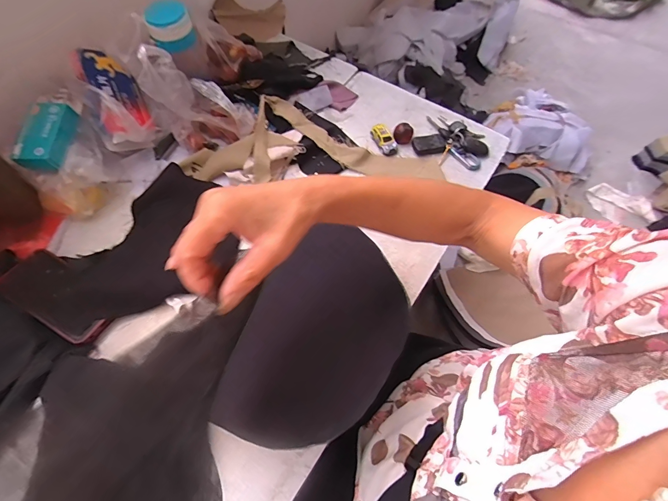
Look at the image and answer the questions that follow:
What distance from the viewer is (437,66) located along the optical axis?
3.893 feet

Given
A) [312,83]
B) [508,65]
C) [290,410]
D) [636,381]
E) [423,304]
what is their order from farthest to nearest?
[508,65]
[423,304]
[312,83]
[290,410]
[636,381]

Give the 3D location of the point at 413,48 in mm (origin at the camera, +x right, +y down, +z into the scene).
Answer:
(270, -685, 1168)

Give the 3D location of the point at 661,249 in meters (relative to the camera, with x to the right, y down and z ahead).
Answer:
(0.208, 0.000, 0.219)

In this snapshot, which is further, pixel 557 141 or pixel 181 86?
pixel 557 141

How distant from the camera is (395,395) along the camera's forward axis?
0.505 m

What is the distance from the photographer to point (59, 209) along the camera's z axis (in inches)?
21.04

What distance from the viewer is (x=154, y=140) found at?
612 millimetres

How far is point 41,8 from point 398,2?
41.87 inches

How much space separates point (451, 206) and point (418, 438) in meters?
0.279

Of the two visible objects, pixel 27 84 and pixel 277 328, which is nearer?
pixel 277 328

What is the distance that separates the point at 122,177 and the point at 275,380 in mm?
458

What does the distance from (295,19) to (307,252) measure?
1.158 m

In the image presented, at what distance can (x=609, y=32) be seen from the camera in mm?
1396

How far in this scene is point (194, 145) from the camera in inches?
22.94

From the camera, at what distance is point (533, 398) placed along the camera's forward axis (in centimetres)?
23.8

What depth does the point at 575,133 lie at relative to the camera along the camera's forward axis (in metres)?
1.055

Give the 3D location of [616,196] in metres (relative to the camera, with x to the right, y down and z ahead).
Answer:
(0.867, -0.166, 1.062)

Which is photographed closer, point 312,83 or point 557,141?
point 312,83

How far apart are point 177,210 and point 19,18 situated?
368 millimetres

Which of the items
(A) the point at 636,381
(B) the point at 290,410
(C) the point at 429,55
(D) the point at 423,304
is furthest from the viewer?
(C) the point at 429,55

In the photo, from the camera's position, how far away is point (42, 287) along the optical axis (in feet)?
1.586

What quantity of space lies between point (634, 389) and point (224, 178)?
551mm
